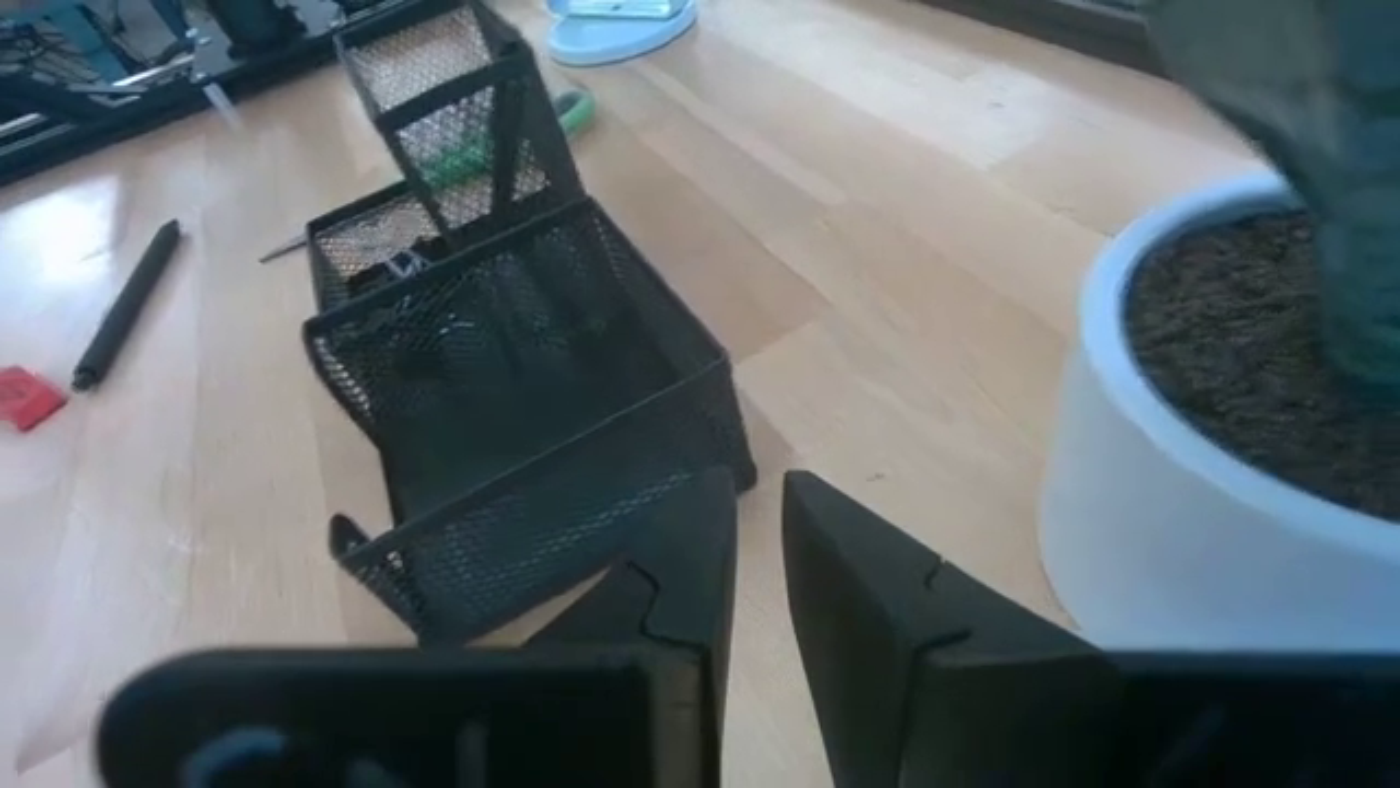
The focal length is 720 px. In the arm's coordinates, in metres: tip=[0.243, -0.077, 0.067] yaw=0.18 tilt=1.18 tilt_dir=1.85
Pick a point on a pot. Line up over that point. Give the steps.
Pot: at (1226, 438)
Where the gripper would land: (821, 723)
Error right in the picture ≈ 0.073 m
Error up in the picture ≈ 0.011 m
Picture right, in the arm's axes = (cos(yaw), sin(yaw)) = (cos(0.18), sin(0.18)) = (0.984, 0.179)
Picture up, in the arm's axes = (-sin(yaw), cos(yaw)) = (-0.179, 0.984)
Move = error right × picture right + error up × picture up = 0.073 × (0.984, 0.179) + 0.011 × (-0.179, 0.984) = (0.070, 0.024) m
Target = tip + move = (0.243, -0.077) + (0.070, 0.024) = (0.313, -0.053) m
Length of the move = √(0.070² + 0.024²) = 0.074 m
Already lined up (within 0.02 m)? 0.074 ≥ 0.02, so no
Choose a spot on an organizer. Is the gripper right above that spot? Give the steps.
Organizer: at (515, 406)
Where the gripper would land: (821, 723)
Error right in the picture ≈ -0.095 m
Error up in the picture ≈ 0.115 m
Picture right, in the arm's axes = (cos(yaw), sin(yaw)) = (cos(0.18), sin(0.18)) = (0.984, 0.179)
Picture up, in the arm's axes = (-sin(yaw), cos(yaw)) = (-0.179, 0.984)
Move = error right × picture right + error up × picture up = -0.095 × (0.984, 0.179) + 0.115 × (-0.179, 0.984) = (-0.114, 0.096) m
Target = tip + move = (0.243, -0.077) + (-0.114, 0.096) = (0.129, 0.019) m
Length of the move = √((-0.114)² + 0.096²) = 0.149 m
Lined up (within 0.02 m)? 0.149 ≥ 0.02, so no
